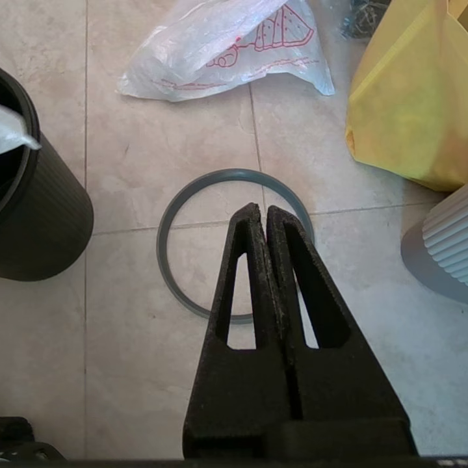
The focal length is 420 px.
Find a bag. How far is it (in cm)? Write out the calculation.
Position in the image: (222, 43)
Opposite edges: (135, 52), (320, 44)
Size in the image = √((320 − 135)² + (52 − 44)²) = 185 px
Physical size ≈ 31.5 cm
Distance from the camera = focal length × physical size / size in the image = 420 × 31.5 / 185 = 71.5 cm
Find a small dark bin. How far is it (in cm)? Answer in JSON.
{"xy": [3, 225], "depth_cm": 44.5}
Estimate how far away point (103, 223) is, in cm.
69.8
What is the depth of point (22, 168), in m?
0.440
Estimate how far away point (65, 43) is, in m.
0.784
